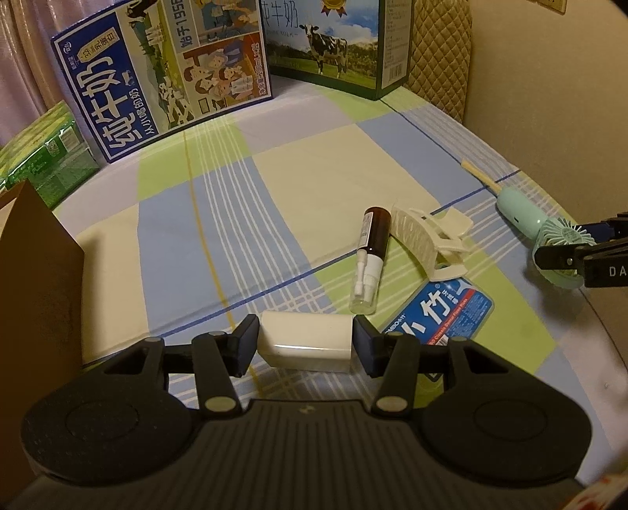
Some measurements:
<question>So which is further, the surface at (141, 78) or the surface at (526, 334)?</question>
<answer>the surface at (141, 78)</answer>
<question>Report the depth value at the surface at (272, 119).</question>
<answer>roughly 37.9 centimeters</answer>
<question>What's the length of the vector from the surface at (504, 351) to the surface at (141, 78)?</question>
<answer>roughly 49.6 centimeters</answer>
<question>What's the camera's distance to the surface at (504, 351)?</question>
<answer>roughly 17.8 centimeters</answer>
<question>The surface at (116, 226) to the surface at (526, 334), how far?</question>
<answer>roughly 42.0 centimeters</answer>
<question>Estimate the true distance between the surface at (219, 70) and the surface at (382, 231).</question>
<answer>roughly 32.0 centimeters</answer>
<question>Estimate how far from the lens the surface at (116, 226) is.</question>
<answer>roughly 28.1 centimeters</answer>
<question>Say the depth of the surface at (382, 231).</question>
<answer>roughly 22.8 centimeters</answer>
